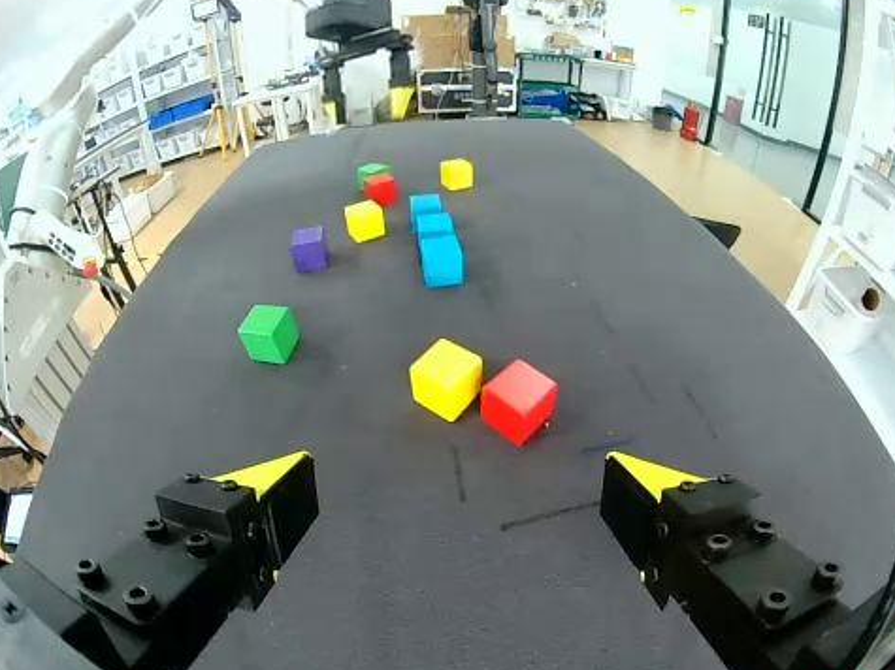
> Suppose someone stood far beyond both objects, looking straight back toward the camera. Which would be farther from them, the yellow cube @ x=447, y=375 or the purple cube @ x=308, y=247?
the yellow cube
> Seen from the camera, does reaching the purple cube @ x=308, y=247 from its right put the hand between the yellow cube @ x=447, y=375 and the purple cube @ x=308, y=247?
yes
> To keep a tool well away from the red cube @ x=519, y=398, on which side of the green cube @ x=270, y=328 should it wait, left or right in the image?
left
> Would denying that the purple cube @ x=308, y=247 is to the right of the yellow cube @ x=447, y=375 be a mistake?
no
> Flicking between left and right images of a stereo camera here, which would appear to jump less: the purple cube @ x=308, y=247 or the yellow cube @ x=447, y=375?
the purple cube
